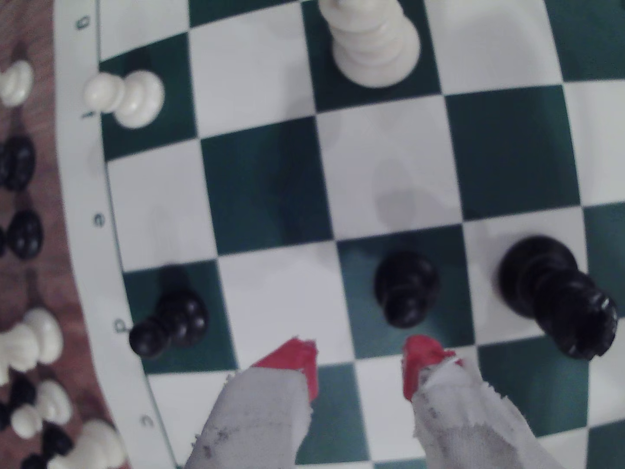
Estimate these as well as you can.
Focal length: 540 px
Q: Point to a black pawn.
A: column 406, row 287
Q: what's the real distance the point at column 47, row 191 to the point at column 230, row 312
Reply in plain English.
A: Somewhere around 8.6 cm.
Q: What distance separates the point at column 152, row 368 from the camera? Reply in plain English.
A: 17.5 cm or so.
